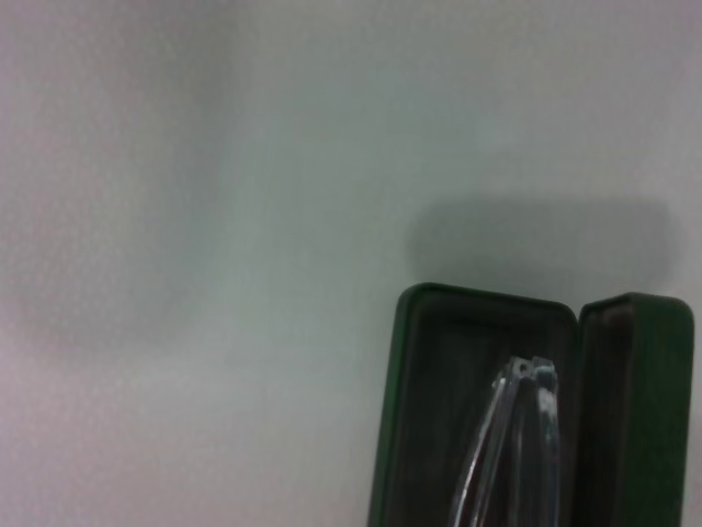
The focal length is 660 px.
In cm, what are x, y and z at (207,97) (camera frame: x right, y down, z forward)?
(-5.1, -5.7, 22.5)

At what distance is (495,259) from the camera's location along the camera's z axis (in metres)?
0.240

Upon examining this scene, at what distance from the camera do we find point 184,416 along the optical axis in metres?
0.219

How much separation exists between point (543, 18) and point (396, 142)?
7.4cm

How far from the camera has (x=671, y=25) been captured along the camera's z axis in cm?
26.0

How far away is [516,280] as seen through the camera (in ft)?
0.792

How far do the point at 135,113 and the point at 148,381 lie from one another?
0.290ft

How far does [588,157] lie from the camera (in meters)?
0.249

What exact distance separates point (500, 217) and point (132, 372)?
5.42 inches

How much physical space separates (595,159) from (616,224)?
0.025 m

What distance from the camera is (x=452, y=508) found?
0.704 feet

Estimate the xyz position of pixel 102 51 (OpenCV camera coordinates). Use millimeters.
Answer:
(-84, -70, 221)

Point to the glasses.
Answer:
(516, 439)

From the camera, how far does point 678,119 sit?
257 millimetres

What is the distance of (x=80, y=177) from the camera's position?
0.218m
